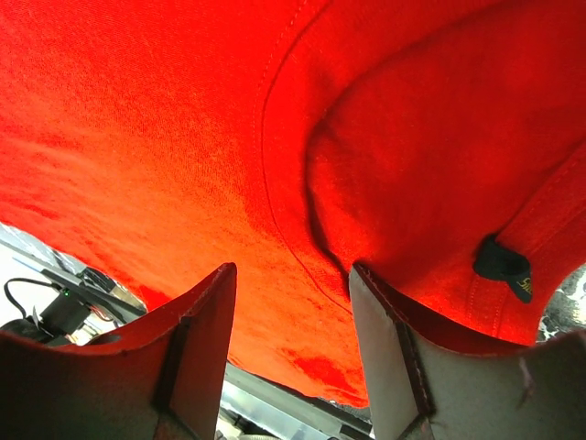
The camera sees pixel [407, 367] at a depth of 75mm.
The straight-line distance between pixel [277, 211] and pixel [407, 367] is 90mm.
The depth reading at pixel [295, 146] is 122mm.
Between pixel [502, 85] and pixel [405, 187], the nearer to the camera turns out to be pixel [502, 85].
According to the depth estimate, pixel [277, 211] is 152mm from the camera.
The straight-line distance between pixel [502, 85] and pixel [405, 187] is 40mm.
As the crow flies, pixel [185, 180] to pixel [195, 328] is 101mm.
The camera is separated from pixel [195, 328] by 89mm.
